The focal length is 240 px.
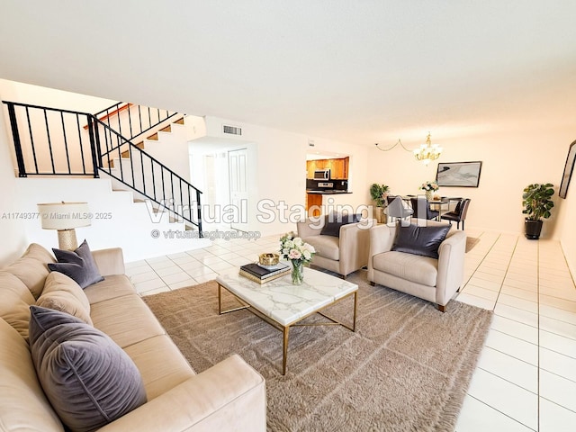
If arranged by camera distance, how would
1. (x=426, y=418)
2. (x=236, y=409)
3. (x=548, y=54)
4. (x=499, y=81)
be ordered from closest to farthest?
(x=236, y=409) < (x=426, y=418) < (x=548, y=54) < (x=499, y=81)

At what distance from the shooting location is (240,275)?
2203mm

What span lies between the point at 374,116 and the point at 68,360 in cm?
454

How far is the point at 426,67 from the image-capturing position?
2.38 meters

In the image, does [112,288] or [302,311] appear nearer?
[302,311]

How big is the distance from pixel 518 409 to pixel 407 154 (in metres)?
6.77

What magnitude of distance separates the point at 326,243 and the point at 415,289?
3.62ft

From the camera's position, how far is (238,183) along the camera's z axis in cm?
562

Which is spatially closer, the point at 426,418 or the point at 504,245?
the point at 426,418

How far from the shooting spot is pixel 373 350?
1805 millimetres

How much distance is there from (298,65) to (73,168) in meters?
4.94

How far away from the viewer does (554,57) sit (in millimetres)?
2172

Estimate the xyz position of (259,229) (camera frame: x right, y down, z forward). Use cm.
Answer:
(-62, 31, 536)

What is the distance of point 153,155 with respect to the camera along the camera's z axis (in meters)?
5.02

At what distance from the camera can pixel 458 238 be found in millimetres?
2406

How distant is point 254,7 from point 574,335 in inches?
138

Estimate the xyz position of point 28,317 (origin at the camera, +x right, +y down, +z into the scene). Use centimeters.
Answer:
(-122, 48, 114)

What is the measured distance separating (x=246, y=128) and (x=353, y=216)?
2.81 metres

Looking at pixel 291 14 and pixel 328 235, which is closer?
pixel 291 14

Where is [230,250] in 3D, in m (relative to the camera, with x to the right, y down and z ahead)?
(-1.02, 0.62, 4.34)

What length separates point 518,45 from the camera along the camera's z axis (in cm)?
199

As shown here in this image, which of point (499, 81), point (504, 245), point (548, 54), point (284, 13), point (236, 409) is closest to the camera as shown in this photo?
point (236, 409)

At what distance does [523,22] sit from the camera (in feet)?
5.61
